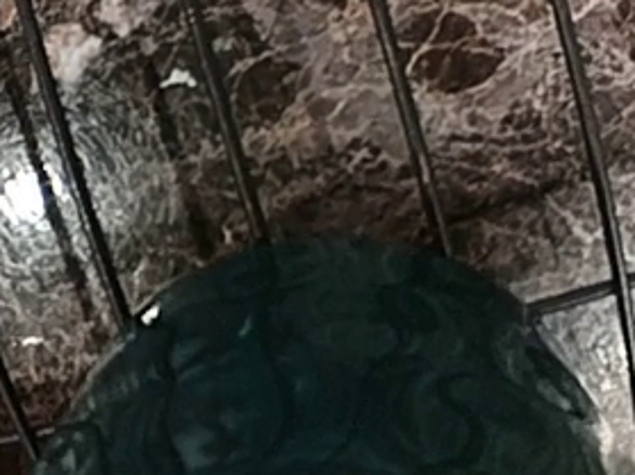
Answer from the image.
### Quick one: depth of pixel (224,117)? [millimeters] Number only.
139

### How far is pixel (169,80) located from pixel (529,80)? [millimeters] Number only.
65

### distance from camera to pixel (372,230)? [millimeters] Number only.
143

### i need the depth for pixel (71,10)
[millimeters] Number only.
135

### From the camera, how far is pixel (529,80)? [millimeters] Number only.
135

